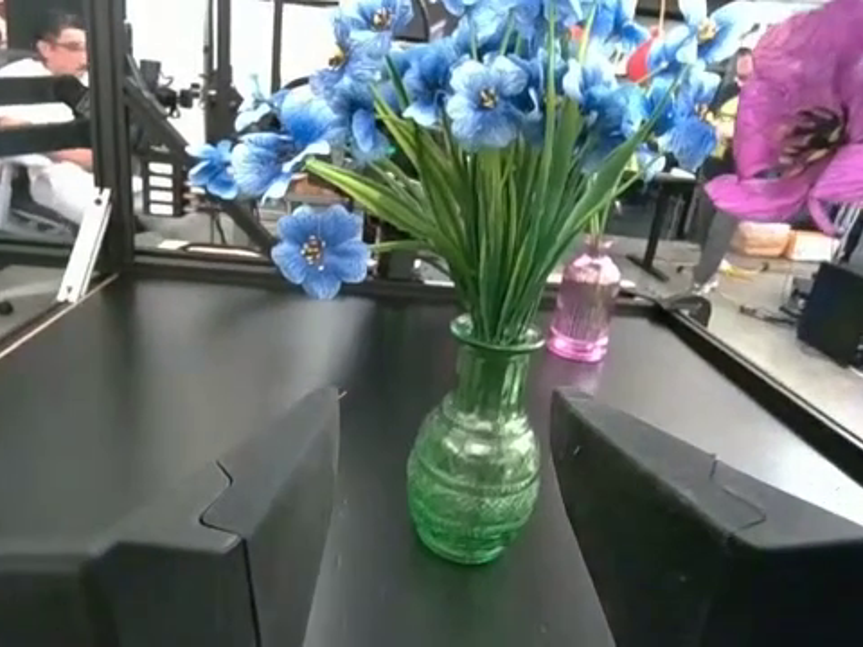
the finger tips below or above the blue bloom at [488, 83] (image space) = below
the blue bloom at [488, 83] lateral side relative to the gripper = right
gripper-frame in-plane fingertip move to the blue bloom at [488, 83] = right: 2.2 centimetres / up: 6.2 centimetres
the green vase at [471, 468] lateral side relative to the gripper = right
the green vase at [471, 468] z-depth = 31.1 centimetres
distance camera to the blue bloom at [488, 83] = 22.7 centimetres
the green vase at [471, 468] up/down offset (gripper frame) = down: 12.8 centimetres
